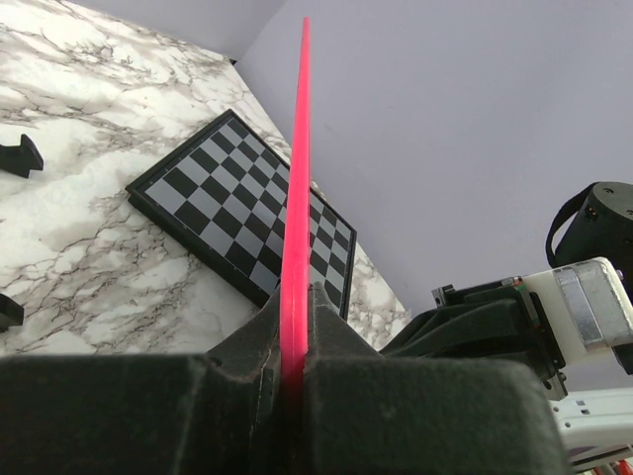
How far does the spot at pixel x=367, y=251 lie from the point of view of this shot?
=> 81.7cm
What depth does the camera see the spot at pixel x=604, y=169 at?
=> 61.5cm
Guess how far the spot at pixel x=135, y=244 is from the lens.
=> 37.9cm
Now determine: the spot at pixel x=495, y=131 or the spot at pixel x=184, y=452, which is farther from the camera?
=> the spot at pixel x=495, y=131
